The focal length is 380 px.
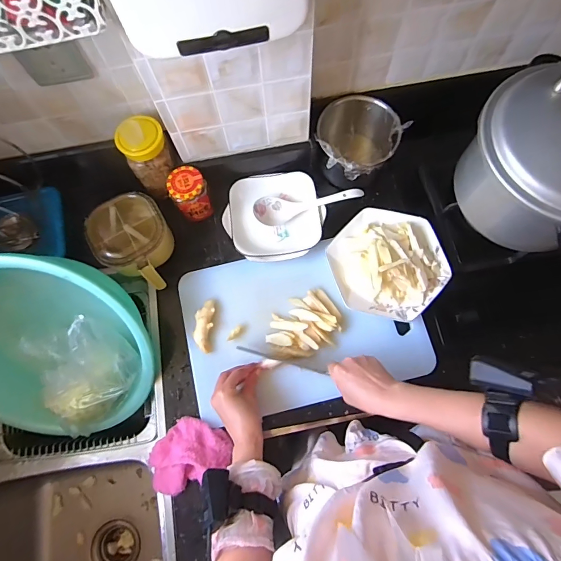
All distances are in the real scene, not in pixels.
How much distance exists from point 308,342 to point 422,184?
1.349 feet

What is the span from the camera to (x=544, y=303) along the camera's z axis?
123.3 cm

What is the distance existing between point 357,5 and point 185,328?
607mm

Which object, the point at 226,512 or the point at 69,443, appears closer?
the point at 226,512

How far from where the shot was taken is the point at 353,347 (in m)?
0.698

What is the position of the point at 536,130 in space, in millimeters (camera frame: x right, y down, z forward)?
(359, -210, 530)

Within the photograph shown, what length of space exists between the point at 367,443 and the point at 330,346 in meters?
0.188

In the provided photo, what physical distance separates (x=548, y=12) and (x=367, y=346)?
650 mm

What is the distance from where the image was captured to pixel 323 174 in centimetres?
80.1

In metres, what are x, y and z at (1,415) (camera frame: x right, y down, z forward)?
(-0.537, 0.261, 0.727)

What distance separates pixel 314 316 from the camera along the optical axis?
0.691 meters

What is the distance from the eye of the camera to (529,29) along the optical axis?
672 millimetres

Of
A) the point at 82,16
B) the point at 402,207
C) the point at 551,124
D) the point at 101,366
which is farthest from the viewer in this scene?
the point at 402,207

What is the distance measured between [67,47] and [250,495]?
0.678 meters

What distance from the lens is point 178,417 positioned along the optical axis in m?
0.682

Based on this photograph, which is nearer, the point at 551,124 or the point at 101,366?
the point at 551,124

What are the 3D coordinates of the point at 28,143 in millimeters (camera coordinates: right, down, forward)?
(-467, -253, 700)

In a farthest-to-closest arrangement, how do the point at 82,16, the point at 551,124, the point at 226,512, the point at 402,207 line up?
1. the point at 402,207
2. the point at 551,124
3. the point at 226,512
4. the point at 82,16

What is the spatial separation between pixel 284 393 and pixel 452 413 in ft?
0.972

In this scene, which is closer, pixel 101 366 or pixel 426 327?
pixel 101 366

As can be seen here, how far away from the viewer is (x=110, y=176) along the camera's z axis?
2.739ft

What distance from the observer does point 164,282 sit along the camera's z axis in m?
0.740

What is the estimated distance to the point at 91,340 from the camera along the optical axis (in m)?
0.606
